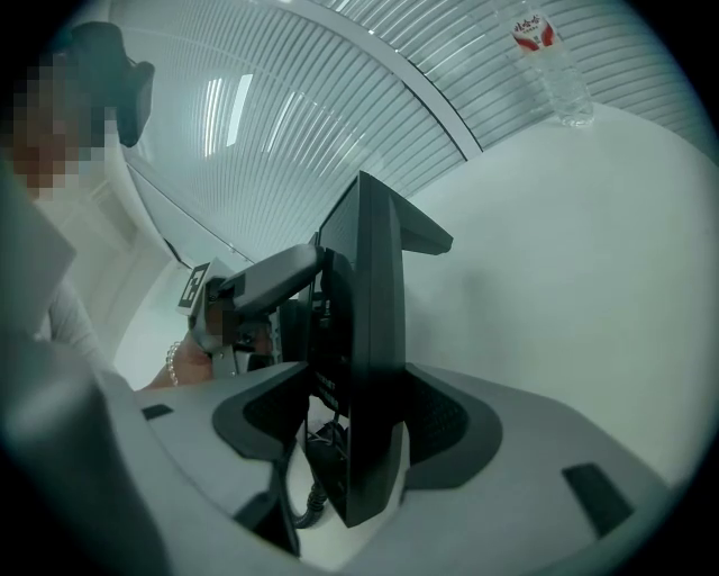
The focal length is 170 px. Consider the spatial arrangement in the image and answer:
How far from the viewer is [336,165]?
1.262 feet

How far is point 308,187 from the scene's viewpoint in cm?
45.8

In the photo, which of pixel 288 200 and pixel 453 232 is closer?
pixel 453 232

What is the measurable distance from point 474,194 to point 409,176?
0.204m

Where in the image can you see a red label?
(548, 41)

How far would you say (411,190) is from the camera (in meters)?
0.383

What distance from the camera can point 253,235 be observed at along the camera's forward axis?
742 millimetres

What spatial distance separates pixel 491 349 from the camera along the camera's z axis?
0.113 meters

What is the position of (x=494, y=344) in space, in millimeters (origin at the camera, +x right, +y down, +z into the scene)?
(110, 49, 113)

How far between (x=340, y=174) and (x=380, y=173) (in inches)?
4.18

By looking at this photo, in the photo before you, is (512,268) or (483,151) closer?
(512,268)

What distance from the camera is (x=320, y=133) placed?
32.0 centimetres

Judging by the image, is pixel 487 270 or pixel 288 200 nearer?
pixel 487 270

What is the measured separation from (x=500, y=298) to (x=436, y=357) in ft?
0.263

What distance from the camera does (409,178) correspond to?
1.180ft

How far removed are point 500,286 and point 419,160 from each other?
0.336m

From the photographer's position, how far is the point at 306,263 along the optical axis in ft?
0.355

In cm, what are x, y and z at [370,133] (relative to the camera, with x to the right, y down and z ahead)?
(2.2, -33.2, 29.9)
